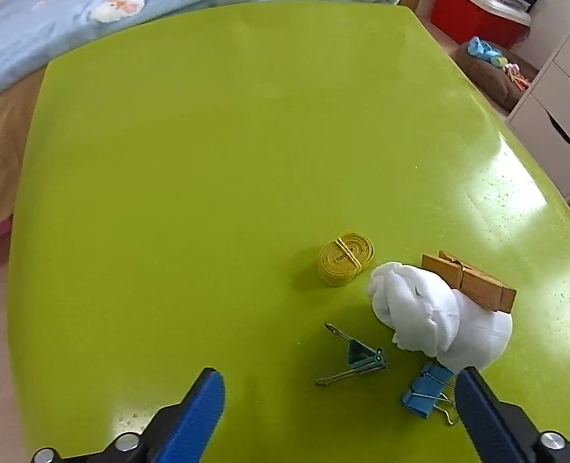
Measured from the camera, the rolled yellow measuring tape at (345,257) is 0.160 m away.
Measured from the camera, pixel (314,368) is 0.142 m away.
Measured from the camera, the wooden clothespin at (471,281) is 0.128 m away.
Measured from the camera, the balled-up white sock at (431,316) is 0.113 m away.
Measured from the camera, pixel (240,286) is 0.163 m away.
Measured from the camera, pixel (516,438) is 0.055 m away.
